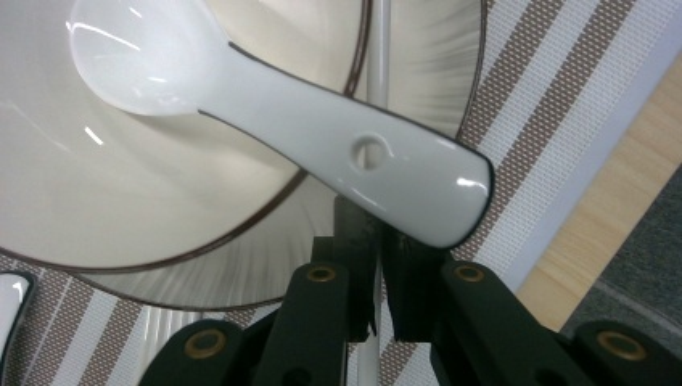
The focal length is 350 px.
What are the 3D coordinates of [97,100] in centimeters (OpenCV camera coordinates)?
(-7.9, -3.0, 11.3)

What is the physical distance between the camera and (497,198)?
14.3 centimetres

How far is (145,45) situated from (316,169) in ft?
0.267

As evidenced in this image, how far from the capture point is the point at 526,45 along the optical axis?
0.439ft

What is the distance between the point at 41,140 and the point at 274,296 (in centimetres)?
8.4

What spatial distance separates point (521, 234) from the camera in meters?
0.144

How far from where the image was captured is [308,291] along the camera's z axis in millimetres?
64

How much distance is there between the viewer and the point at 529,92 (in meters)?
0.136

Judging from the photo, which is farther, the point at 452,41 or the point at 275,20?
the point at 275,20

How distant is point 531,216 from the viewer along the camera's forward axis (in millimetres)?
143

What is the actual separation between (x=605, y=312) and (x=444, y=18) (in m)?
0.977

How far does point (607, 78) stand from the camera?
0.441 feet

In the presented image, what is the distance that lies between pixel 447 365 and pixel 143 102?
0.355 ft

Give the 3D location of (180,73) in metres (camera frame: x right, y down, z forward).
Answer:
(-0.046, -0.035, 0.101)

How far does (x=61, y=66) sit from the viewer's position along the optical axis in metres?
0.109

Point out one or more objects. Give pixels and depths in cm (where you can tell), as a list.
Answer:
- bowl (81,177)
- thin white stick (378,49): 8.5 cm

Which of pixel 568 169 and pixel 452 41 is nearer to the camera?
pixel 452 41

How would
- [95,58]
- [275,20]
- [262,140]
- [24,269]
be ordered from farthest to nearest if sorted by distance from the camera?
[24,269]
[275,20]
[95,58]
[262,140]
